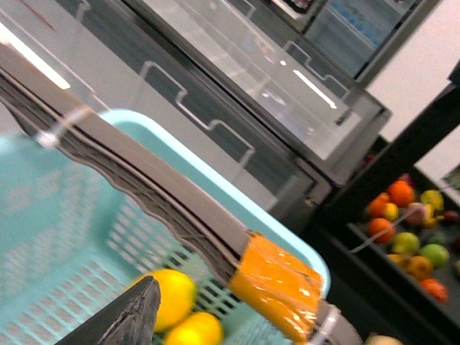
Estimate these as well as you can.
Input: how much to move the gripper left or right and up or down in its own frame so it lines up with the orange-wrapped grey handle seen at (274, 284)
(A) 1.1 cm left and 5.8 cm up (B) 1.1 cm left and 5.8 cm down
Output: (B) 1.1 cm left and 5.8 cm down
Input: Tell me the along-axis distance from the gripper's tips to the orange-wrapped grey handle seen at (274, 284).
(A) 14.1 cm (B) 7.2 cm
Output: (B) 7.2 cm
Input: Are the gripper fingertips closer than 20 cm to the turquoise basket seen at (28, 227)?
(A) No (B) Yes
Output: (A) No
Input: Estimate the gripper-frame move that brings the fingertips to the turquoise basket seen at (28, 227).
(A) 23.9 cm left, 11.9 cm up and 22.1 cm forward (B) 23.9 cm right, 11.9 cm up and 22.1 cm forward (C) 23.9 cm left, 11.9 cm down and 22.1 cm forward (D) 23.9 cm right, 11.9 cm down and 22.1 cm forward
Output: (C) 23.9 cm left, 11.9 cm down and 22.1 cm forward
